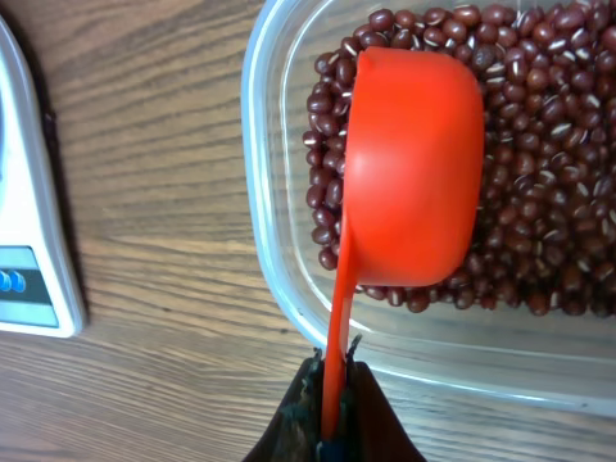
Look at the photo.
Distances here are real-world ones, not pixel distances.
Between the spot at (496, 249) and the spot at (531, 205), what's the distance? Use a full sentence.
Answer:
The actual distance between the spot at (496, 249) and the spot at (531, 205) is close to 17 mm.
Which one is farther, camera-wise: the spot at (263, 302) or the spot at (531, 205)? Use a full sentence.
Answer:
Between the spot at (263, 302) and the spot at (531, 205), the object deeper in the scene is the spot at (263, 302).
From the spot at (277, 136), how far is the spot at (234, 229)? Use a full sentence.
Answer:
The 3D distance between the spot at (277, 136) and the spot at (234, 229) comes to 106 mm.
